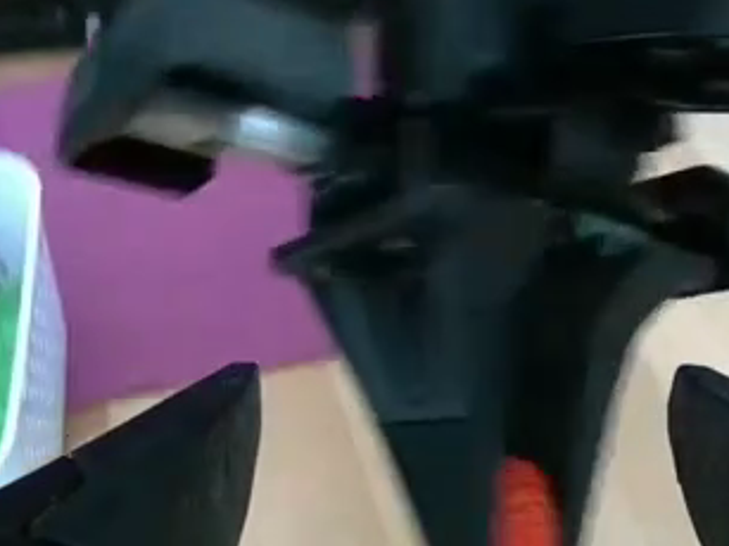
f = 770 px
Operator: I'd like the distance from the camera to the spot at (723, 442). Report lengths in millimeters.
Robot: Roughly 89 mm.
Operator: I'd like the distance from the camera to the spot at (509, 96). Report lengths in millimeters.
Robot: Roughly 136 mm.
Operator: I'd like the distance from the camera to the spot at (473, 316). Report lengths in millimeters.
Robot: Roughly 140 mm.
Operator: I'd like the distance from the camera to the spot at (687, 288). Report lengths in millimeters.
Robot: Roughly 177 mm.
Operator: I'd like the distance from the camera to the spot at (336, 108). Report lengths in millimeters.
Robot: Roughly 133 mm.
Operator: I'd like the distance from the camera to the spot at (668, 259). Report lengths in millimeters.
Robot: Roughly 171 mm.
